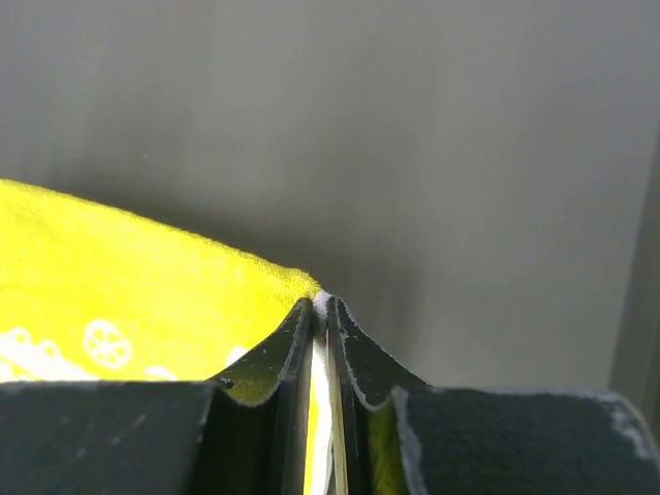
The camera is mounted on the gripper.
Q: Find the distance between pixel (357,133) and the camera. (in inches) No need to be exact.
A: Approximately 8 inches.
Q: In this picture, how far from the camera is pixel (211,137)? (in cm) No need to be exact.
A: Approximately 24 centimetres.
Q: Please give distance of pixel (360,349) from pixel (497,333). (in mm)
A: Approximately 119 millimetres.
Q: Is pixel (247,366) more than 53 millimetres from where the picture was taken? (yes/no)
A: Yes.
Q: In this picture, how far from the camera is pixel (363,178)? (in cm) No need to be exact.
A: Approximately 21 centimetres.
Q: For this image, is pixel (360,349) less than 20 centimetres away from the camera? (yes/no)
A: Yes.
